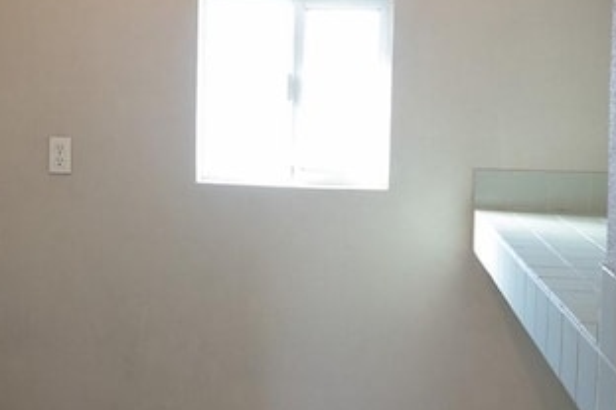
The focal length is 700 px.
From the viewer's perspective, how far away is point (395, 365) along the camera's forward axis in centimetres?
230

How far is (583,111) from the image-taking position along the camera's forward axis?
219cm

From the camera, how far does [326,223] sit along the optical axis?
2258 millimetres

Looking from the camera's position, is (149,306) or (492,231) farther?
(149,306)

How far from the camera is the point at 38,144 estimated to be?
88.3 inches

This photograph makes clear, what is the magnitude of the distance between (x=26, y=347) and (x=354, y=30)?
1543mm

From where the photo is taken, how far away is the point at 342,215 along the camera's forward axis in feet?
7.39

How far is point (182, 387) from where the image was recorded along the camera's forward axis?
2338 millimetres

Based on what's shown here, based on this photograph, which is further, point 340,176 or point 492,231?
point 340,176

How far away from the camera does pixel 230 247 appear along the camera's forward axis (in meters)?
2.28

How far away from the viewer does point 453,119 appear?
220 cm

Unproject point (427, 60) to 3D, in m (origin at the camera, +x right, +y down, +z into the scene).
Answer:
(0.36, -0.45, 2.17)

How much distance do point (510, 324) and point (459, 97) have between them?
0.71m

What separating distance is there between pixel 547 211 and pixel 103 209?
4.58 ft

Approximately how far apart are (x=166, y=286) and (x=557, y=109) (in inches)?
53.0

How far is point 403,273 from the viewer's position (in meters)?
2.27

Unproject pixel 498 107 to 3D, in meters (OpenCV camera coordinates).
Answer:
(0.58, -0.30, 2.19)

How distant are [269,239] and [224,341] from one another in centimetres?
37

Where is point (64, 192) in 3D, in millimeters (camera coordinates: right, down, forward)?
(-817, -42, 2263)

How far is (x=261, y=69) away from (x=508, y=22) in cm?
79
